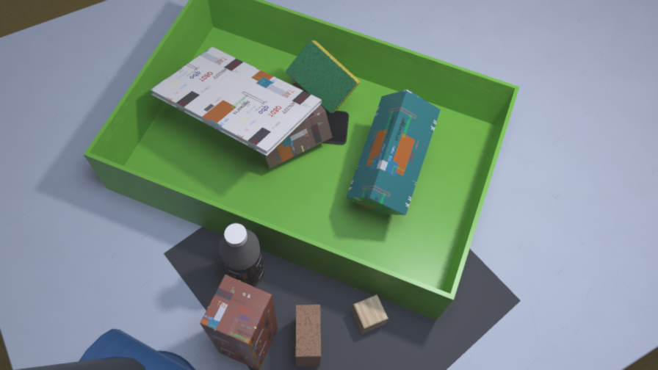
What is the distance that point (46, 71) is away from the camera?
1126mm

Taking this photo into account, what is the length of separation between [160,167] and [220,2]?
334 millimetres

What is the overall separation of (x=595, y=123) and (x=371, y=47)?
1.497 feet

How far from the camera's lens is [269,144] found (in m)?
0.91

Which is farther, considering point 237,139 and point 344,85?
point 344,85

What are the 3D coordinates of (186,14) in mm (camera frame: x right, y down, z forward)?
(-255, -306, 1060)

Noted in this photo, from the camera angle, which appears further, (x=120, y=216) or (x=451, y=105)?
(x=451, y=105)

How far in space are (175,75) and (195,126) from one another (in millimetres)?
118

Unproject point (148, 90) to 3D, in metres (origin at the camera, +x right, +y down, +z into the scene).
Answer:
(-0.313, -0.164, 1.027)

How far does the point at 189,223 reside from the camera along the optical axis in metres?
1.00

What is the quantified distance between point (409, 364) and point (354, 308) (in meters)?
0.12

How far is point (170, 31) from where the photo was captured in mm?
1028

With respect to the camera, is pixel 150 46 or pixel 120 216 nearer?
pixel 120 216

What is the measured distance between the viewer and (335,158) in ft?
3.49

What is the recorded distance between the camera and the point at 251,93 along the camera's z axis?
0.98m

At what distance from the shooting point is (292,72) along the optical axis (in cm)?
101.3

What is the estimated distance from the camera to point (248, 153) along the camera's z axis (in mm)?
1061
